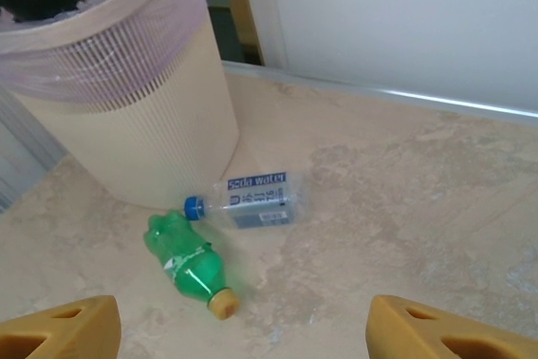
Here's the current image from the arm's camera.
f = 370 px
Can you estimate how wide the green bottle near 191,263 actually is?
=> Approximately 0.056 metres.
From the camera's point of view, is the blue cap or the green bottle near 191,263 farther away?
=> The more distant is the blue cap.
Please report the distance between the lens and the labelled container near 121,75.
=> About 0.371 metres from the camera.
